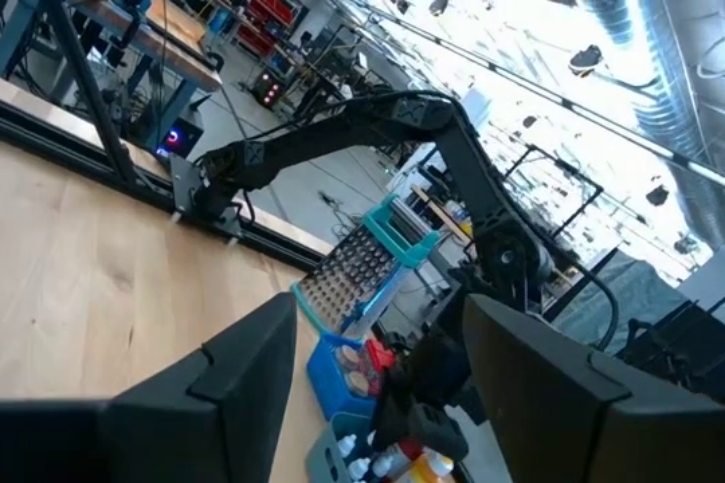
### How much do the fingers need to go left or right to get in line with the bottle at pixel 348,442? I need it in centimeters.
Maybe 0.7 centimeters to the left.

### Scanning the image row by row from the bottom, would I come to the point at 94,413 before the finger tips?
Yes.

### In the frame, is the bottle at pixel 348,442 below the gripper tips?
Yes.

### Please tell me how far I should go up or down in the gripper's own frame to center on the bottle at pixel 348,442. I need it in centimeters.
A correction of 32.0 centimeters down.

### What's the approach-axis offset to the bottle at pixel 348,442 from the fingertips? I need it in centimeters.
Around 27.1 centimeters forward.

